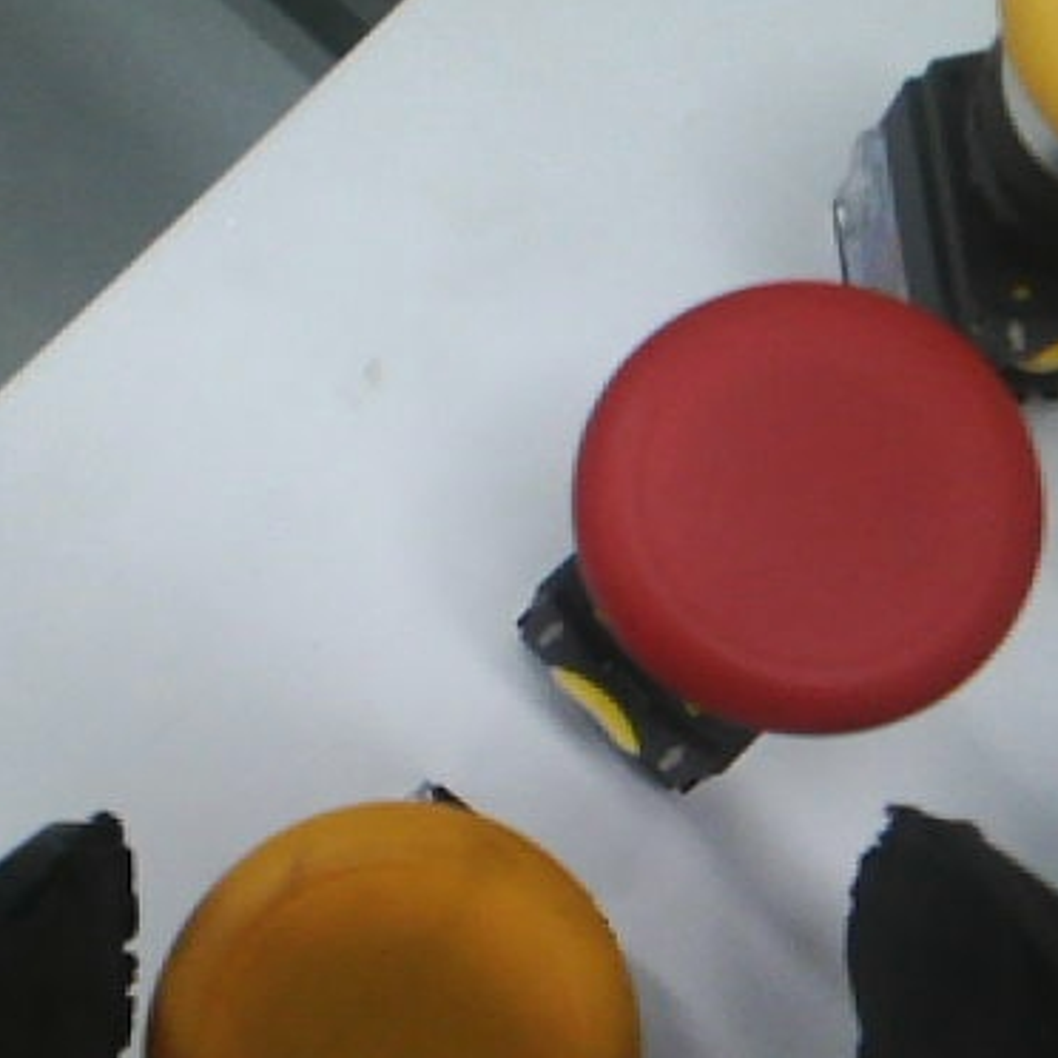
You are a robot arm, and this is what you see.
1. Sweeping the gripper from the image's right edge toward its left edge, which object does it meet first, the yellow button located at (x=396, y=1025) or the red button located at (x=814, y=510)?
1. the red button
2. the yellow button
1
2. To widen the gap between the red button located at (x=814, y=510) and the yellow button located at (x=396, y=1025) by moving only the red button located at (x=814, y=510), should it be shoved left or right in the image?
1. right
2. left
1
